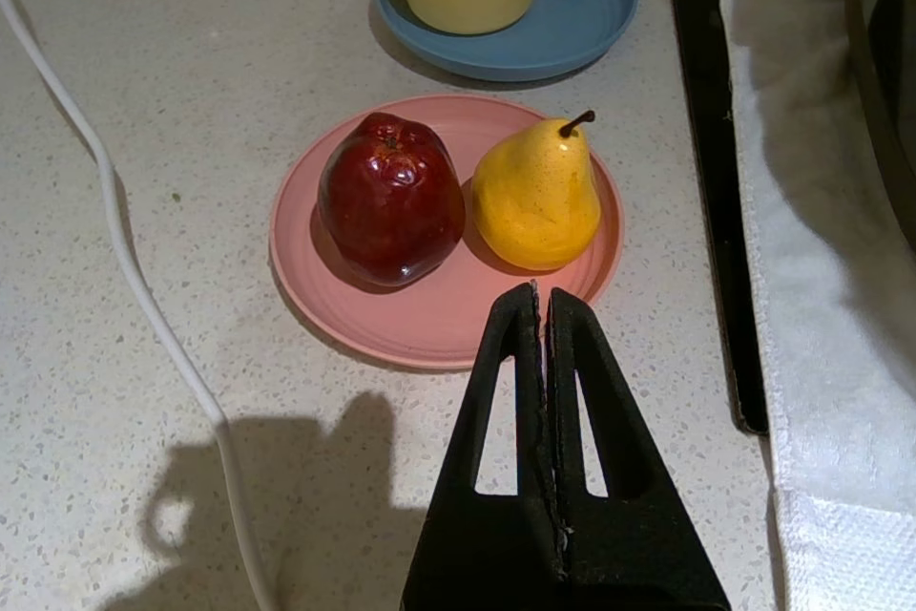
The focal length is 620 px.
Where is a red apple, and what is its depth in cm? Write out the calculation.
Location: (389, 183)
Endpoints: (352, 132), (432, 268)
Apparent span = sqrt((432 - 352)^2 + (268 - 132)^2) = 158 px
Physical span: about 7.8 cm
Distance from the camera = focal length * physical span / apparent span = 620 * 7.8 / 158 = 30.6 cm
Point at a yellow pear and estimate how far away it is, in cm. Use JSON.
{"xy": [533, 181], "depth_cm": 30.2}
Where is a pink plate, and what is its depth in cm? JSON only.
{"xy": [415, 326], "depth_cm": 34.3}
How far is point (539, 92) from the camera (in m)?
0.448
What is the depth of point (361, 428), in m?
0.319
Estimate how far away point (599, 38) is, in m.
0.461
